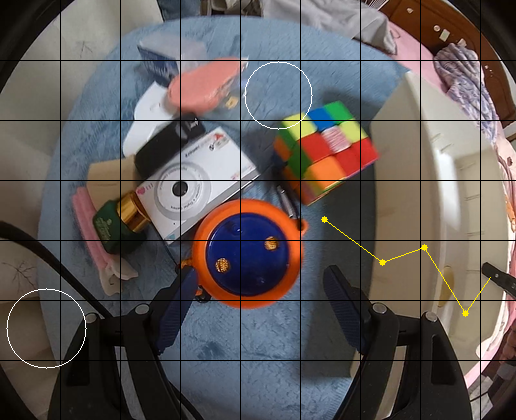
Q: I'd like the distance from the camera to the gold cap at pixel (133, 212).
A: about 13 cm
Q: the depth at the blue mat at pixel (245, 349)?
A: about 15 cm
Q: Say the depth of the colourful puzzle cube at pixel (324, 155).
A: about 12 cm
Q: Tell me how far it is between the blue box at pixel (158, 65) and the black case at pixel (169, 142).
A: about 11 cm
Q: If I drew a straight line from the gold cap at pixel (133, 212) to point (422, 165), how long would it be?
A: about 21 cm
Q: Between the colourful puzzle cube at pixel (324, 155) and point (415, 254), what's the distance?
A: about 9 cm
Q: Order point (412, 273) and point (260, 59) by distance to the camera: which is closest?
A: point (412, 273)
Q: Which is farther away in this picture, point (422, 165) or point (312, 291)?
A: point (312, 291)
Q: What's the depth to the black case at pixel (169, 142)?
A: about 13 cm
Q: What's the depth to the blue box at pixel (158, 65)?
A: about 14 cm
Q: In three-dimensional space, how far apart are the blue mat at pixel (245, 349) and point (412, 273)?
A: about 15 cm
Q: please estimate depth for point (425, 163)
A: about 10 cm
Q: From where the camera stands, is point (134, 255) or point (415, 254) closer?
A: point (415, 254)
